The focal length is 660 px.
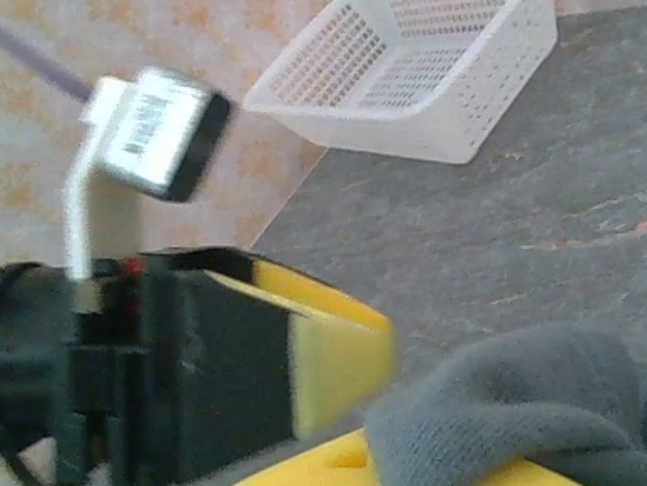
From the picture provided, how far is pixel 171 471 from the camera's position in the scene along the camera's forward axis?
19.4 cm

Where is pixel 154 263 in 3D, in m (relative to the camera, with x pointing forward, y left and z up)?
(0.233, 0.057, -0.007)

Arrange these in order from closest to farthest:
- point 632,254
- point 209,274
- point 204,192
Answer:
point 209,274
point 632,254
point 204,192

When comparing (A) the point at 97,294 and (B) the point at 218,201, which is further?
(B) the point at 218,201

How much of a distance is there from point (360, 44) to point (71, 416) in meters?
0.748

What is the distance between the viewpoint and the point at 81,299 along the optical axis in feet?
0.663

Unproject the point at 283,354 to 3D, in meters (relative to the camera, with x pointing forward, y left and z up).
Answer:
(0.189, 0.011, -0.031)

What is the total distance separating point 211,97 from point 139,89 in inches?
0.91

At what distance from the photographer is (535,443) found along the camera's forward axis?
79 mm

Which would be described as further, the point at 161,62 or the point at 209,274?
the point at 161,62

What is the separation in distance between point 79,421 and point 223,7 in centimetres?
70.1

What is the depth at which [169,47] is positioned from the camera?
77.8 centimetres

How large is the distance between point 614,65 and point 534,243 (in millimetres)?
215

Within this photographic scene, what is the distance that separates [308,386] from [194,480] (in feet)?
0.130

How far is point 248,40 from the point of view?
83.3 cm

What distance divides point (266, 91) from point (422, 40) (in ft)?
0.713

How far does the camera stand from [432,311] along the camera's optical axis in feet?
1.742

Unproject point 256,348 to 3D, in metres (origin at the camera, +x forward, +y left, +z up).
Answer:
(0.189, 0.018, -0.029)

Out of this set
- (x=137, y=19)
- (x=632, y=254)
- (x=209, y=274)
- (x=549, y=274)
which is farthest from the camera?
(x=137, y=19)

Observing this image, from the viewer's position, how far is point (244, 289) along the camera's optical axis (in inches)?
7.55

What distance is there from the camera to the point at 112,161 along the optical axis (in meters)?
0.225

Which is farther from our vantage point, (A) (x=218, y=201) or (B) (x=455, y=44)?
(A) (x=218, y=201)

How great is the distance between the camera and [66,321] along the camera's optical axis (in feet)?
0.662
